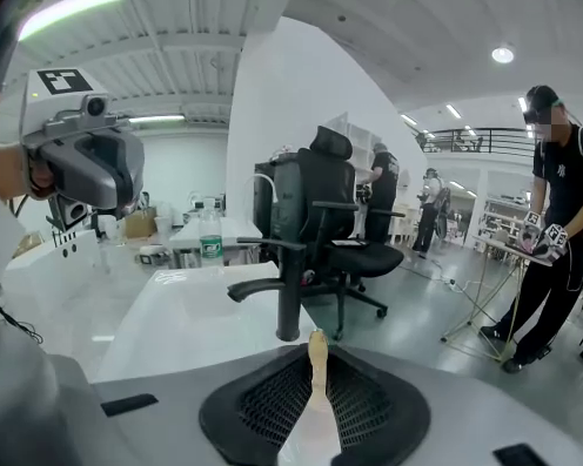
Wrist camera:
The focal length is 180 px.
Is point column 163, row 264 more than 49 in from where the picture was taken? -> yep
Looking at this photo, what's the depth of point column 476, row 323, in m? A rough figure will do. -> Point column 476, row 323 sits about 0.82 m away.
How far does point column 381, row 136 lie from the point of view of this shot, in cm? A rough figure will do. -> The camera is 276 cm from point column 381, row 136.
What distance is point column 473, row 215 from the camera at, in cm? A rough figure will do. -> About 331 cm from the camera.
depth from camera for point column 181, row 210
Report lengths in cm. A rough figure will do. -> 433 cm, roughly.
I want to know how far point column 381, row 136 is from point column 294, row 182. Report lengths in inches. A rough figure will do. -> Looks like 99 in.
